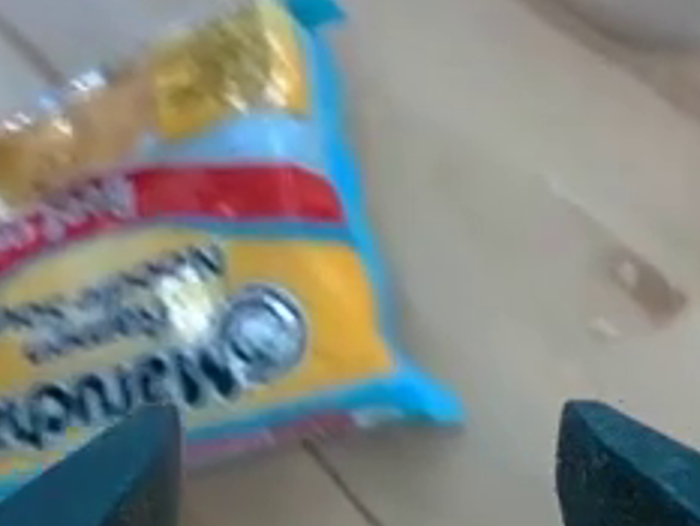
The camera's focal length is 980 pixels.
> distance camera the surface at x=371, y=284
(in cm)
22.7 cm
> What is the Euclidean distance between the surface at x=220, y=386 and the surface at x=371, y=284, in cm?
4.2 cm
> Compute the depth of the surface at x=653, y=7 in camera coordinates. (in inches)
10.0 in
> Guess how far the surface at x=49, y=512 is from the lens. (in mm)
76 mm
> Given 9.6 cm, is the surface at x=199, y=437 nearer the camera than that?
no
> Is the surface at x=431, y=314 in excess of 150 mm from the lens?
yes
